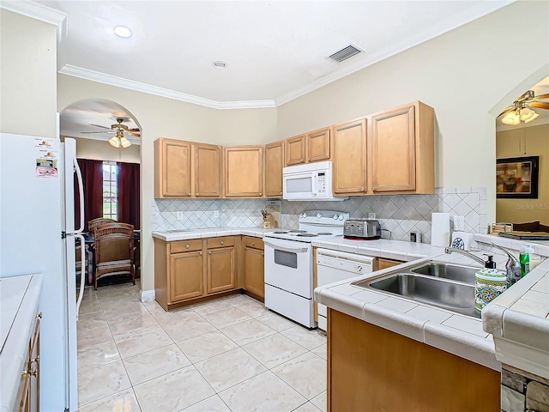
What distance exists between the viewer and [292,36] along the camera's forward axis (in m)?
2.77

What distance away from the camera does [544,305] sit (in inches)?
24.7

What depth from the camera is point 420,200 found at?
280 centimetres

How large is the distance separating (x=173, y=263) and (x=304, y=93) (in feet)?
9.23

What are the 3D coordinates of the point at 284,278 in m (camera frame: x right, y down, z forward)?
(0.11, 0.81, 3.24)

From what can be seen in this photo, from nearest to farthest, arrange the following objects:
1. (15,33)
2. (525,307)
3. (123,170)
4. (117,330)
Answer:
(525,307) < (15,33) < (117,330) < (123,170)

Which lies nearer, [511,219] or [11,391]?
[11,391]

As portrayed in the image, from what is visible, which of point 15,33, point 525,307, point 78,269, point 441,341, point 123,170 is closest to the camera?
point 525,307

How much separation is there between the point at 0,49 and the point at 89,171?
16.1 ft

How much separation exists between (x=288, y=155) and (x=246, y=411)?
2.80 meters

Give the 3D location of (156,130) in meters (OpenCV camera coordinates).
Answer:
(-1.61, -1.03, 3.97)

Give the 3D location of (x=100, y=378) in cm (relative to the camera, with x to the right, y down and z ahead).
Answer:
(-129, 129, 216)

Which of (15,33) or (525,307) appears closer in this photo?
(525,307)

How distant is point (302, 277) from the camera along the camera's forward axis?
303 centimetres

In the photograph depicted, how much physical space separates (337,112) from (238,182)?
1675 mm

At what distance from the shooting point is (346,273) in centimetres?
262

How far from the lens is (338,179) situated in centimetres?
316

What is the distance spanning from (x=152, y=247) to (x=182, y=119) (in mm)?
1853

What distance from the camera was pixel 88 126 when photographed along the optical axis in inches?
236

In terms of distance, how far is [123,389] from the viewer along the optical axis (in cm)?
204

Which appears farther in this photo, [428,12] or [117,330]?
[117,330]

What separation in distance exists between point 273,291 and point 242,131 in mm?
2494

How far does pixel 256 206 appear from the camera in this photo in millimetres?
4621
